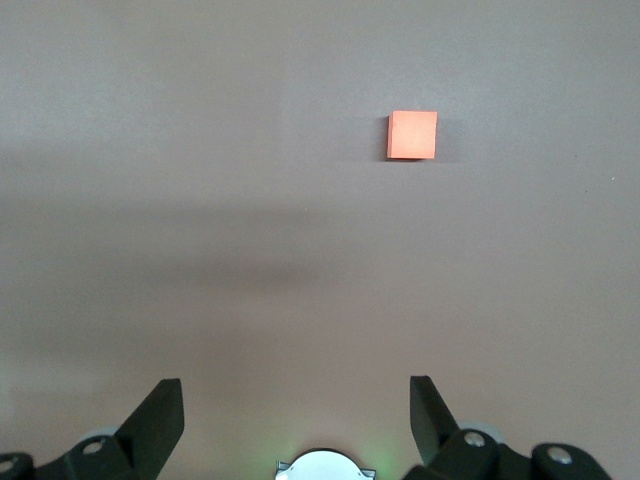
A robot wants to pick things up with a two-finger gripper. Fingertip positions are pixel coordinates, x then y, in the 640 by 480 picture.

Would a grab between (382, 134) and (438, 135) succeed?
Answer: Yes

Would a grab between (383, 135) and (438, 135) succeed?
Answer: Yes

